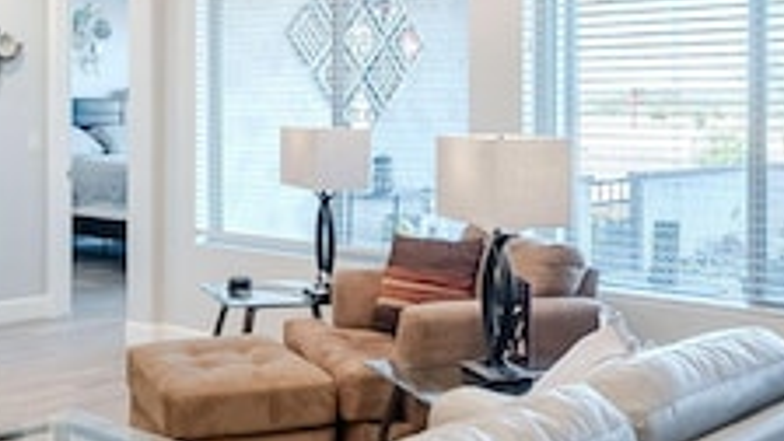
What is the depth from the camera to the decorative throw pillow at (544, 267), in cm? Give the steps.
Edge pixels: (511, 267), (589, 267)
True size across the line of sight ≈ 27.9 cm
Apparent size = 589 − 511 = 78 px
Focal length ≈ 1140 px
Distance from the camera = focal length × true size ÷ apparent size = 1140 × 27.9 ÷ 78 = 407.8 cm
